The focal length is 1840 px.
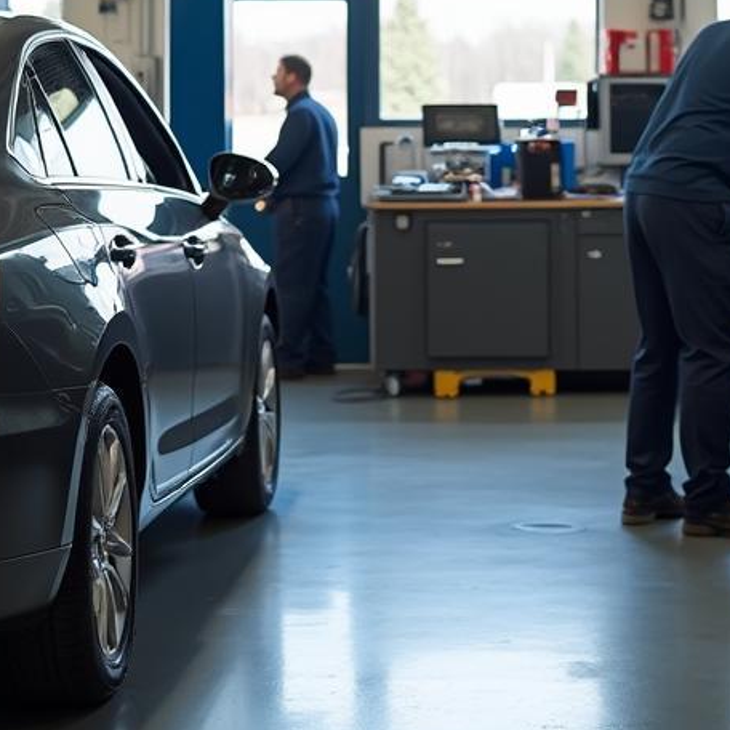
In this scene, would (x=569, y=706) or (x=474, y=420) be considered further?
(x=474, y=420)

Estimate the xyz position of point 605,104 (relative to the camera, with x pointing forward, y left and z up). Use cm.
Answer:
(1060, -140, 151)

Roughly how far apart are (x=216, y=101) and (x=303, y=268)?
136cm

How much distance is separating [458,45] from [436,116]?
271 cm

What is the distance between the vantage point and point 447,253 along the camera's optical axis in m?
9.88

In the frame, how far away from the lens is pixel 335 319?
12.1 meters

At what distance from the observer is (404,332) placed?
9.86 meters

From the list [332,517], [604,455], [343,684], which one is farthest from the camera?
[604,455]

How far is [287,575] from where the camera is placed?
5193 mm

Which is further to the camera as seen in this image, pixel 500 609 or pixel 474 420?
pixel 474 420

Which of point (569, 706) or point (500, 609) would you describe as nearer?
point (569, 706)

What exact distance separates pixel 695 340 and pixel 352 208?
295 inches

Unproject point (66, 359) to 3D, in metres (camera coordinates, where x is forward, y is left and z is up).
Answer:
(3.41, 0.54, 0.01)

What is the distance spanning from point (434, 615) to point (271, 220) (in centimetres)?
738

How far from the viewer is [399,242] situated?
9929 millimetres

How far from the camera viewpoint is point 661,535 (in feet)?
18.6

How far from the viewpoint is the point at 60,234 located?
354 centimetres

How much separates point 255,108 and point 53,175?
34.0 feet

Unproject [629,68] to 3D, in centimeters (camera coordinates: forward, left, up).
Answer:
(1277, -186, 208)

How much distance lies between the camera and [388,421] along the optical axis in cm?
874

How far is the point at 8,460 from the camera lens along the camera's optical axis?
3.15m

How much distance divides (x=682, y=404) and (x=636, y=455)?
0.35m

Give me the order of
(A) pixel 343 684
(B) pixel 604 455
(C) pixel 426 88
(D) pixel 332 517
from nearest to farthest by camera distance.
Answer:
(A) pixel 343 684 < (D) pixel 332 517 < (B) pixel 604 455 < (C) pixel 426 88
